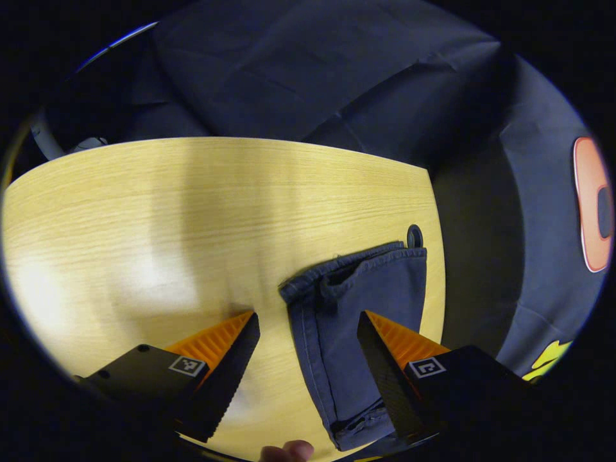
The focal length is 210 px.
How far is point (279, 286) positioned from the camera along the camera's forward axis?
176mm

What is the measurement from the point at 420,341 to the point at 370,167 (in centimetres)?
25.4

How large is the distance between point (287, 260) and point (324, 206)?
7.6 cm

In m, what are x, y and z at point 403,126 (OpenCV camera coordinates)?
(0.224, -0.283, 0.390)

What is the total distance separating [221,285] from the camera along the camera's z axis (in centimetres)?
14.8

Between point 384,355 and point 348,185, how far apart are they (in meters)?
0.21

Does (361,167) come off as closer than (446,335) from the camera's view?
Yes

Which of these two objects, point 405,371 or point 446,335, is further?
point 446,335

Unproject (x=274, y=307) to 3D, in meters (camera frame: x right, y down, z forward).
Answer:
(-0.031, 0.077, 0.170)

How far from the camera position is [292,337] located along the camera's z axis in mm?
176

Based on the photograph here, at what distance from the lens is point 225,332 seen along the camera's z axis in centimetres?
10.6

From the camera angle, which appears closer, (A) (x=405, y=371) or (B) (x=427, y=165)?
(A) (x=405, y=371)

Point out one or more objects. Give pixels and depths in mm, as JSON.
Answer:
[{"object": "jeans", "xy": [354, 302], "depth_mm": 197}]

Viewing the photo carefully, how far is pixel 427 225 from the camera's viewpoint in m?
0.35

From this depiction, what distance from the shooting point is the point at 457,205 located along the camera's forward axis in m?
0.34

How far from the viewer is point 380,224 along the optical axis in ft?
0.86

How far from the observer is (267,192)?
18.2 centimetres
